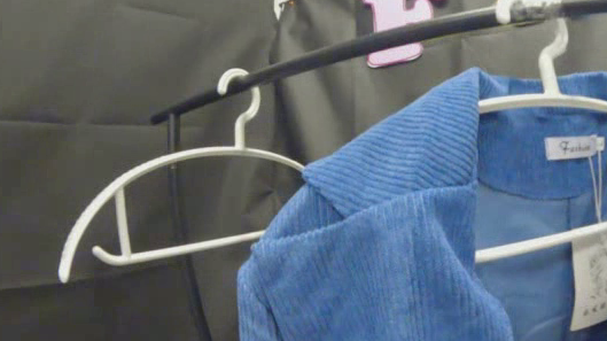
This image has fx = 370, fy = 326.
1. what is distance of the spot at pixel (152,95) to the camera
0.973 metres
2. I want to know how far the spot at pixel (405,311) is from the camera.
0.137 metres
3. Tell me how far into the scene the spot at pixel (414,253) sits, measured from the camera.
0.141 metres
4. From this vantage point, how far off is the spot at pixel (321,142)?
1.090 metres
